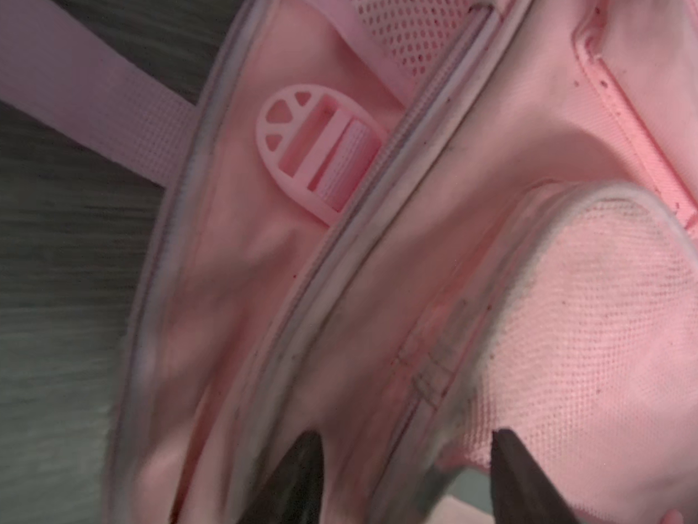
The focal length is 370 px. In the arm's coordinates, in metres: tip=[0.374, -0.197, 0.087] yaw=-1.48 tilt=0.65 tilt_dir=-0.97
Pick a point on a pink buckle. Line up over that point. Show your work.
Pink buckle: pixel (321, 140)
Going straight down, the gripper lands at: (302, 353)
Offset right in the image ≈ -0.004 m
Offset up in the image ≈ 0.076 m
Image right, in the arm's axes = (cos(yaw), sin(yaw)) = (cos(-1.48), sin(-1.48)) = (0.091, -0.996)
Image up, in the arm's axes = (-sin(yaw), cos(yaw)) = (0.996, 0.091)
Move = offset right × image right + offset up × image up = -0.004 × (0.091, -0.996) + 0.076 × (0.996, 0.091) = (0.075, 0.011) m
Goal = tip + move = (0.374, -0.197) + (0.075, 0.011) = (0.449, -0.186) m
Distance to move = √(0.075² + 0.011²) = 0.076 m
Lined up before moving (within 0.02 m)? 0.076 ≥ 0.02, so no
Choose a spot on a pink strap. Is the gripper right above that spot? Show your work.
Pink strap: pixel (20, 55)
Going straight down, the gripper lands at: (302, 353)
Offset right in the image ≈ -0.071 m
Offset up in the image ≈ 0.094 m
Image right, in the arm's axes = (cos(yaw), sin(yaw)) = (cos(-1.48), sin(-1.48)) = (0.091, -0.996)
Image up, in the arm's axes = (-sin(yaw), cos(yaw)) = (0.996, 0.091)
Move = offset right × image right + offset up × image up = -0.071 × (0.091, -0.996) + 0.094 × (0.996, 0.091) = (0.087, 0.079) m
Goal = tip + move = (0.374, -0.197) + (0.087, 0.079) = (0.461, -0.118) m
Distance to move = √(0.087² + 0.079²) = 0.118 m
Lined up (within 0.02 m)? 0.118 ≥ 0.02, so no
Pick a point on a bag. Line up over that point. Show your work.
Bag: pixel (487, 122)
Going straight down, the gripper lands at: (302, 353)
Offset right in the image ≈ 0.027 m
Offset up in the image ≈ 0.079 m
Image right, in the arm's axes = (cos(yaw), sin(yaw)) = (cos(-1.48), sin(-1.48)) = (0.091, -0.996)
Image up, in the arm's axes = (-sin(yaw), cos(yaw)) = (0.996, 0.091)
Move = offset right × image right + offset up × image up = 0.027 × (0.091, -0.996) + 0.079 × (0.996, 0.091) = (0.081, -0.020) m
Goal = tip + move = (0.374, -0.197) + (0.081, -0.020) = (0.455, -0.217) m
Distance to move = √(0.081² + (-0.020)²) = 0.083 m
Lined up before moving (within 0.02 m)? 0.083 ≥ 0.02, so no
